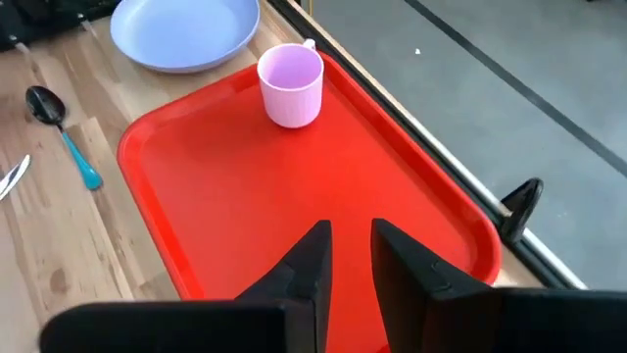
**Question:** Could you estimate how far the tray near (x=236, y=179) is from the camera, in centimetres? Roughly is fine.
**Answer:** Approximately 43 cm

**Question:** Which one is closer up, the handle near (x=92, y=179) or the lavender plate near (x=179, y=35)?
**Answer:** The handle

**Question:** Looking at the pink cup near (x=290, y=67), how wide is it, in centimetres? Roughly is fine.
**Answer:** Approximately 8 cm

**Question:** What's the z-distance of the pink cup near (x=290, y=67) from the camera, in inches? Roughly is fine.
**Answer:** Approximately 18 in

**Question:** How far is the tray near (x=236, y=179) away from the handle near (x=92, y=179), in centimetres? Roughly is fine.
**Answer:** Approximately 19 cm

